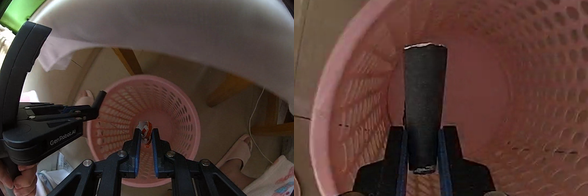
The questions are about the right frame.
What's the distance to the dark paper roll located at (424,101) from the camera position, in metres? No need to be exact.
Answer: Looks like 0.13 metres.
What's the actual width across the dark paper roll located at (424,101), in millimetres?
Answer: My estimate is 15 millimetres.
